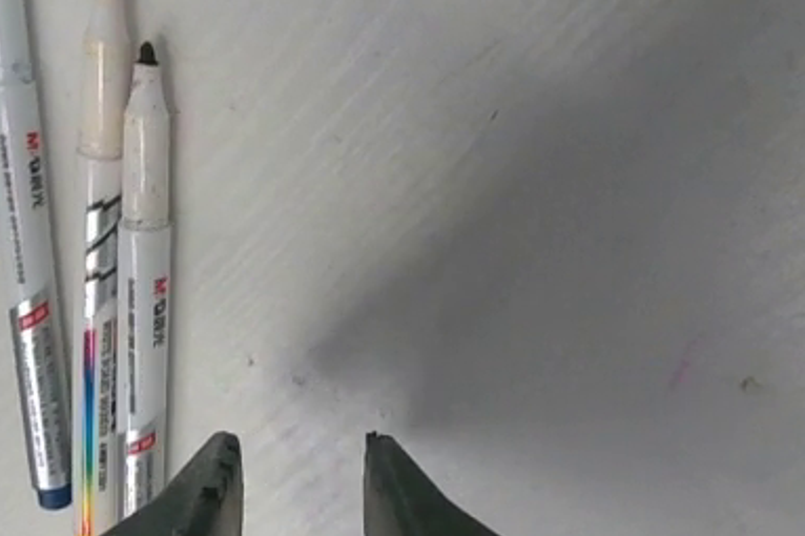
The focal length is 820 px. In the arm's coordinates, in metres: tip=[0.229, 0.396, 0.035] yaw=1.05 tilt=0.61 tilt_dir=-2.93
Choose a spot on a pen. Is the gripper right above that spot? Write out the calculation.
Pen: pixel (7, 66)
Going straight down, the gripper lands at: (334, 418)
Offset right in the picture: about -0.063 m
Offset up in the picture: about 0.064 m
Picture right, in the arm's axes = (cos(yaw), sin(yaw)) = (cos(1.05), sin(1.05)) = (0.498, 0.867)
Picture up, in the arm's axes = (-sin(yaw), cos(yaw)) = (-0.867, 0.498)
Move = offset right * picture right + offset up * picture up = -0.063 * (0.498, 0.867) + 0.064 * (-0.867, 0.498) = (-0.087, -0.023) m
Goal = tip + move = (0.229, 0.396) + (-0.087, -0.023) = (0.142, 0.373) m
Length of the move = sqrt((-0.087)^2 + (-0.023)^2) = 0.090 m
Lined up (within 0.02 m)? 0.090 >= 0.02, so no
